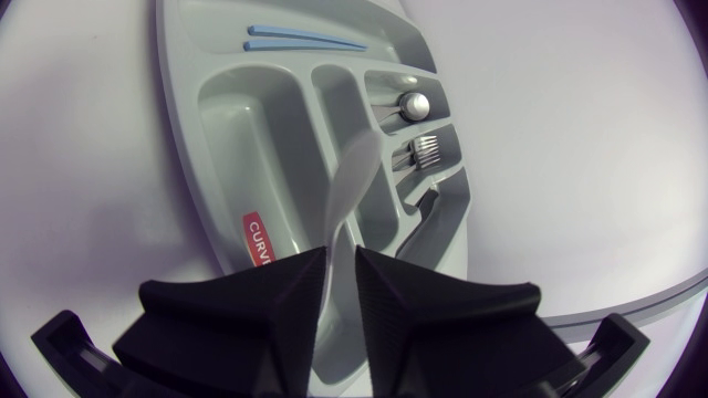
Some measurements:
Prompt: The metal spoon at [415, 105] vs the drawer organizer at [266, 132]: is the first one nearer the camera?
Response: no

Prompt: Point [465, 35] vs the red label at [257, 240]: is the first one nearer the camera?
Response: no

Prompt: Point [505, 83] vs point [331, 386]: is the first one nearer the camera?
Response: no

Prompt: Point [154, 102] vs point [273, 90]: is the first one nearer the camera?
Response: yes

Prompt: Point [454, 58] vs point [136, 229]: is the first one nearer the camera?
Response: no

